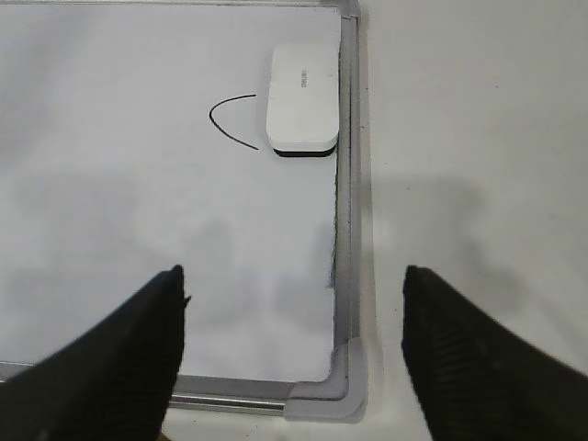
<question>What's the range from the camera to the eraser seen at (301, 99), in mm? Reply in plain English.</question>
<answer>The camera is 392 millimeters from the eraser seen at (301, 99).</answer>
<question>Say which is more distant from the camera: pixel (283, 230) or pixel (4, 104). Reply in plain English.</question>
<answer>Pixel (4, 104) is further away.</answer>
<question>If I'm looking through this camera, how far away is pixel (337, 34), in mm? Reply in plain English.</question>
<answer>It's about 465 millimeters away.</answer>
